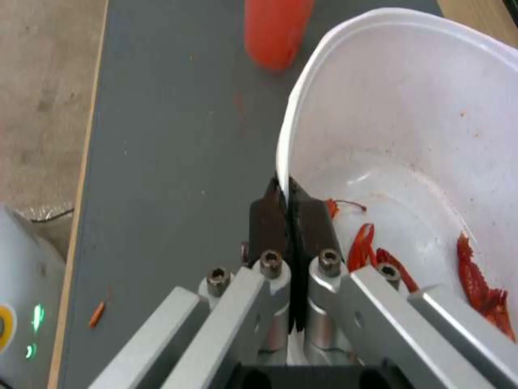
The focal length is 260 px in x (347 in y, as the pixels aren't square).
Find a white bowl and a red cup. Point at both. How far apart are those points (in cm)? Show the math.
White bowl: pixel (410, 108), depth: about 20.4 cm
Red cup: pixel (275, 27), depth: about 22.3 cm
Offset across the image: about 12.0 cm
Depth offset = 22.3 - 20.4 = 1.9 cm
Total distance = sqrt(offset across the image^2 + depth offset^2) = sqrt(12.0^2 + 1.9^2) = 12.1 cm
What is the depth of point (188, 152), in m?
0.215
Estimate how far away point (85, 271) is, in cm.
17.7
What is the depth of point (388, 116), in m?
0.210
